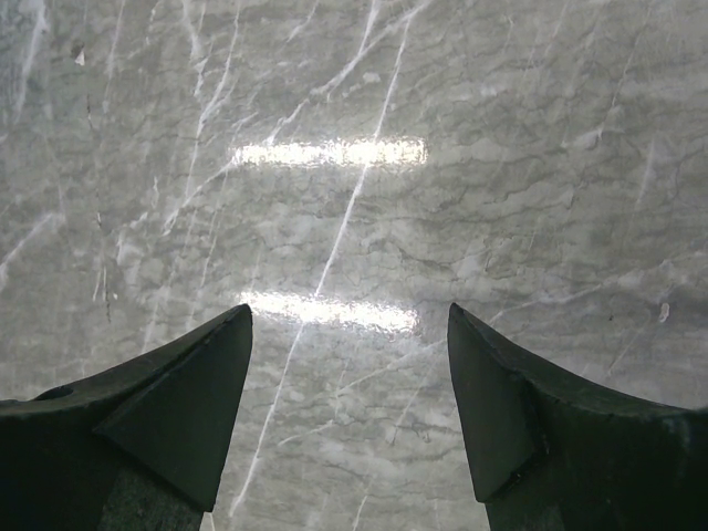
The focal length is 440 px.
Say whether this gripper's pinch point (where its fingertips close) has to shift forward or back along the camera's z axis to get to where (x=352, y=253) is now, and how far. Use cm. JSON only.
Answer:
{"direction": "forward", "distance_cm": 8.8}

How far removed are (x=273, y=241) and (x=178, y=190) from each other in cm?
7.4

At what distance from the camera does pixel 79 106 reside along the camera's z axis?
11.35 inches

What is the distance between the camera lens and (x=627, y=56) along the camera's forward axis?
0.18 meters

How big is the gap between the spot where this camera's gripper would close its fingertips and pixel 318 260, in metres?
0.10

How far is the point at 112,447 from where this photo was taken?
6.8cm

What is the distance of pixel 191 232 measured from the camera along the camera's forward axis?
0.27 m

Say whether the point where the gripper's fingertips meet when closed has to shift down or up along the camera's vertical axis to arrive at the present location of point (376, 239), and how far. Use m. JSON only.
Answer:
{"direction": "up", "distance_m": 0.031}

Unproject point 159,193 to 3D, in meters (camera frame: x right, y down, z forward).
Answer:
(-0.130, -0.045, 0.276)

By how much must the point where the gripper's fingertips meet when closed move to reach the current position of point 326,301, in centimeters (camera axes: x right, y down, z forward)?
(-1.5, 0.3, 9.9)

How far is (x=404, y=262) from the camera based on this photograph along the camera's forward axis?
0.749 feet

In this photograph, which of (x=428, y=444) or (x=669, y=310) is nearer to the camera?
(x=669, y=310)

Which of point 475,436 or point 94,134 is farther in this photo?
point 94,134

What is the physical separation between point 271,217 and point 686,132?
20.2 centimetres

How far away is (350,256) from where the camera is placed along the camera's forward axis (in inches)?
9.37

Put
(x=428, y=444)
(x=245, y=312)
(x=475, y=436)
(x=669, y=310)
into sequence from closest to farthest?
(x=475, y=436)
(x=245, y=312)
(x=669, y=310)
(x=428, y=444)

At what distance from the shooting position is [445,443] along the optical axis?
237 mm

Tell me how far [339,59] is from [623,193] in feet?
0.49

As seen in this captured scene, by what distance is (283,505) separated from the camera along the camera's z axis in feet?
0.93

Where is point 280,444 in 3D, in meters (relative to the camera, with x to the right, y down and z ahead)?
(-0.053, 0.115, 0.276)

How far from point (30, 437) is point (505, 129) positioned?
20.1 centimetres

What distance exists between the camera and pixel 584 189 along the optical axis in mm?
194

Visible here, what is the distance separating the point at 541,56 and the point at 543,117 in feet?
0.09

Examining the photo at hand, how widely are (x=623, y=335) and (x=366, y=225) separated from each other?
0.438 feet

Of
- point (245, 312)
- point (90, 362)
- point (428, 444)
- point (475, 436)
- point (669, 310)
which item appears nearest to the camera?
point (475, 436)

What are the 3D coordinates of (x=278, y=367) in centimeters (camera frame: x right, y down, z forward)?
(-5.2, 6.4, 26.7)

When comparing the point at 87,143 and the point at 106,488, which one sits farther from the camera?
the point at 87,143
